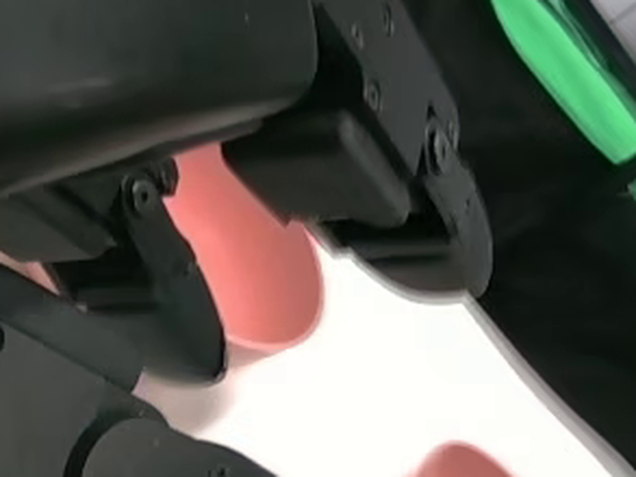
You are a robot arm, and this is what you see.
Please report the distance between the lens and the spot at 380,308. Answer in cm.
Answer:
46.9 cm
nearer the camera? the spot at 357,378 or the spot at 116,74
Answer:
the spot at 116,74
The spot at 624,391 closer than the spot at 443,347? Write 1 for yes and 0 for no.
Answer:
0
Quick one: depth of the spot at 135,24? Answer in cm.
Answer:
7.5 cm
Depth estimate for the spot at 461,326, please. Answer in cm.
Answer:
55.1 cm
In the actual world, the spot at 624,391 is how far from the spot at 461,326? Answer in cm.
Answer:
48.9 cm
